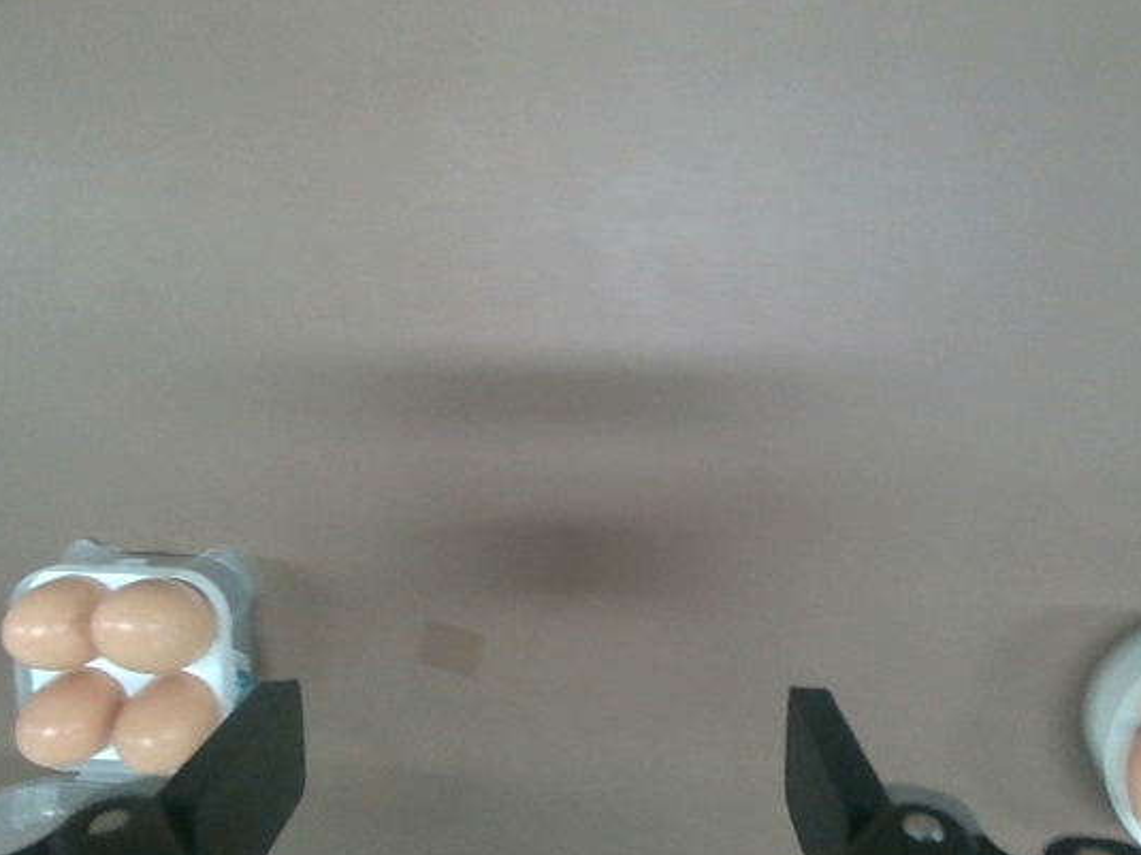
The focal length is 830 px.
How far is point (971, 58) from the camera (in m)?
0.367
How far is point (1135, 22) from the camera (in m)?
0.362
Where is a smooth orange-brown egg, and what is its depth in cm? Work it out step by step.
Location: (43, 632)
Endpoints: (54, 581), (54, 668)
Size in pixels = 668 − 581 = 87 px
True size ≈ 3.8 cm
Distance = focal length × true size / size in pixels = 830 × 3.8 / 87 = 36.3 cm
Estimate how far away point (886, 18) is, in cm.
36.7
